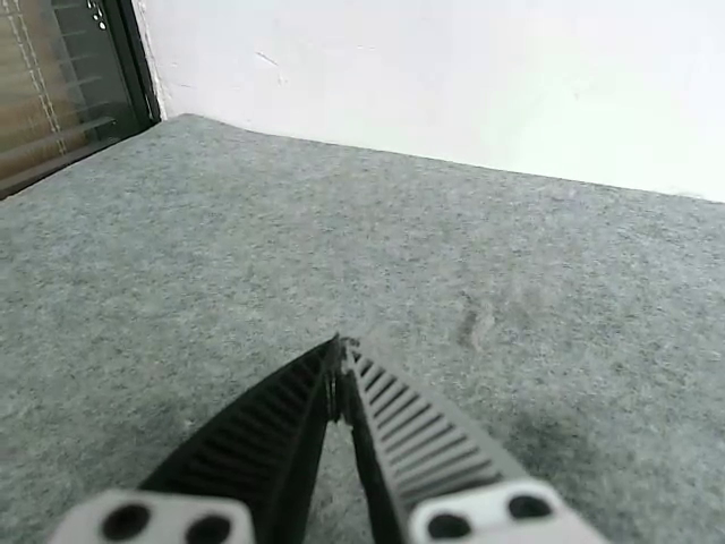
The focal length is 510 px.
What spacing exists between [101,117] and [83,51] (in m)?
0.065

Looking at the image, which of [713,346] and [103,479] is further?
[713,346]

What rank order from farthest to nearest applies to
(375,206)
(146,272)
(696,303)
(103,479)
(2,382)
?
(375,206)
(146,272)
(696,303)
(2,382)
(103,479)

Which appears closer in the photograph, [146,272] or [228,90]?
[146,272]

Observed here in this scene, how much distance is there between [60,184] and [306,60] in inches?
9.53

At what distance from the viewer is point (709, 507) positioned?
0.204 meters

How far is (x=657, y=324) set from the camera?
290 mm

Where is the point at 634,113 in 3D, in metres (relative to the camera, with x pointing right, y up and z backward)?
(0.207, 0.119, -0.388)

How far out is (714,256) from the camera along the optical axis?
34.0 centimetres

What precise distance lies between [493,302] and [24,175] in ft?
1.425

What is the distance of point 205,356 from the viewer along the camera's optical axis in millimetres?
278

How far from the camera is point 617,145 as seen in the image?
0.406 meters

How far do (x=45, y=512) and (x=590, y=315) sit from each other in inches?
11.27

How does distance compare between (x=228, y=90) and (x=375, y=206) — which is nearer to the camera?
(x=375, y=206)

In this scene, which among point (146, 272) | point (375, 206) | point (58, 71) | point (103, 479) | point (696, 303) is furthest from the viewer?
point (58, 71)

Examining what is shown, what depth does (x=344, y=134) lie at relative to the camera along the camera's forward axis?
49.6 centimetres

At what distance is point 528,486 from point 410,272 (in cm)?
25.5

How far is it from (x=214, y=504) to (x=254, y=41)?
48.3 cm

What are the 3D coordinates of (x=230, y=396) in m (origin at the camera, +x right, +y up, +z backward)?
(-0.066, -0.062, -0.255)

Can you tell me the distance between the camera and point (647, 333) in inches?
11.19

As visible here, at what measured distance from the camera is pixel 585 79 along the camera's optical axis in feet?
1.275

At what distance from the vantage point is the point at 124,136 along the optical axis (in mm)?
556

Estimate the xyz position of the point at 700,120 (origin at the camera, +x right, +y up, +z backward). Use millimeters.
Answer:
(247, 110, -373)
